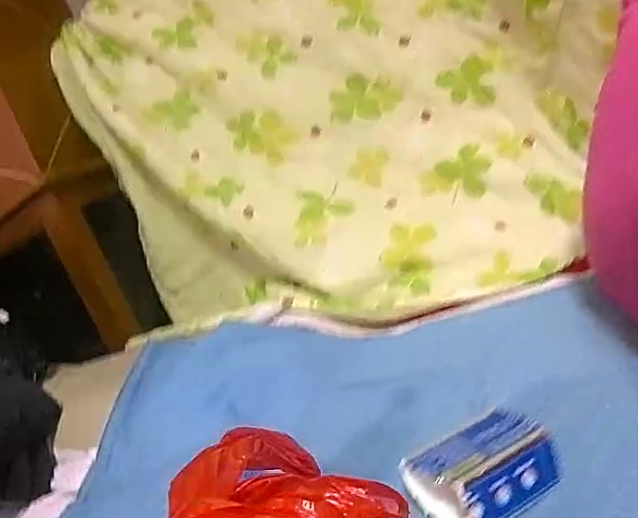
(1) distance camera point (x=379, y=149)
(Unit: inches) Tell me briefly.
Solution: From the viewpoint of this photo, point (x=379, y=149) is 39.2in away.
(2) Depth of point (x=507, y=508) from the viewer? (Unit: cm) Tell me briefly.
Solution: From the lens, point (x=507, y=508) is about 32.5cm away.
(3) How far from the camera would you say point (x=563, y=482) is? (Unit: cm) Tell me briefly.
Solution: The distance between the lens and point (x=563, y=482) is 34.1cm.
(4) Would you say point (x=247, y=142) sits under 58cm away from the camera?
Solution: No.
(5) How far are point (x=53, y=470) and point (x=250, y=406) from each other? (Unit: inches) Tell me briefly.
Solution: Point (x=53, y=470) and point (x=250, y=406) are 14.2in apart.
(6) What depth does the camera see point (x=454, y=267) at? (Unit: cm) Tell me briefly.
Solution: Along the camera's viewing axis, point (x=454, y=267) is 85.1cm out.
